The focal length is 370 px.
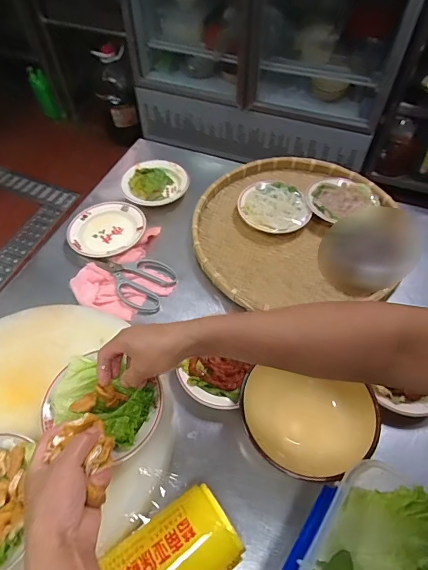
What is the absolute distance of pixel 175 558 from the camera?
38.0 cm

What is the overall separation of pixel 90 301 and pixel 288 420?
379 mm

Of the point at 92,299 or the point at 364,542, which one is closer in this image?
the point at 364,542

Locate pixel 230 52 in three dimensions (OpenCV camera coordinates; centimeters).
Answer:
(7.3, -99.7, 159.5)

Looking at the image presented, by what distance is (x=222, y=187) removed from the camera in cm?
79.0

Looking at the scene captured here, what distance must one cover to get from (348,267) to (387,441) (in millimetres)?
350

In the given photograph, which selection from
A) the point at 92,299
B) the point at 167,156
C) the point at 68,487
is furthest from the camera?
the point at 167,156

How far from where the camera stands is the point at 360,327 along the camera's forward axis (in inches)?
13.72

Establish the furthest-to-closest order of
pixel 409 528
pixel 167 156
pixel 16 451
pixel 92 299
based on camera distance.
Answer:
pixel 167 156, pixel 92 299, pixel 16 451, pixel 409 528

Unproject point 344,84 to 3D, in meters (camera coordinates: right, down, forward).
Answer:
(0.565, -0.869, 1.611)

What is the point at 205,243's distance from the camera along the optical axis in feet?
2.384

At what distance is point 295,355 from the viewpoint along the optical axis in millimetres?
386

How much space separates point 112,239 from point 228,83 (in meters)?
1.322

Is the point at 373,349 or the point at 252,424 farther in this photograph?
the point at 252,424

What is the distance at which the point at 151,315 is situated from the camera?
0.655 meters

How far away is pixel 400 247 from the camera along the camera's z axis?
734 mm

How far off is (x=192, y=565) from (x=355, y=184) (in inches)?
27.89

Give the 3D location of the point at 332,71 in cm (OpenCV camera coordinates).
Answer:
(50.1, -90.5, 157.5)

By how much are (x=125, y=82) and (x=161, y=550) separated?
1802 mm

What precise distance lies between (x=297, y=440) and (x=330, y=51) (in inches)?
83.79

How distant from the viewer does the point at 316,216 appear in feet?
2.407

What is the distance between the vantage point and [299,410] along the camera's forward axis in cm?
49.2

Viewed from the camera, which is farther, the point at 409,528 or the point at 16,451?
the point at 16,451
